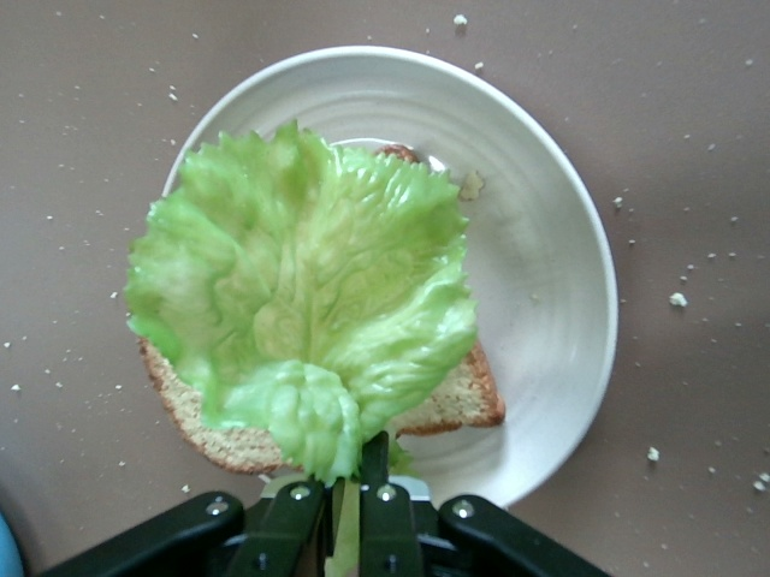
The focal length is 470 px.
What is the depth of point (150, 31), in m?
0.220
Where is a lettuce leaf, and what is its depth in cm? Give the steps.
Location: (301, 317)
Opposite edges: (148, 214), (458, 363)
Apparent span = √((458 - 148)² + (363 - 214)²) = 344 px
Real span ≈ 10.4 cm
Depth = focal length · real span / apparent span = 470 · 10.4 / 344 = 14.2 cm
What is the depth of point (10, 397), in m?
0.326
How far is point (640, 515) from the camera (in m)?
0.194
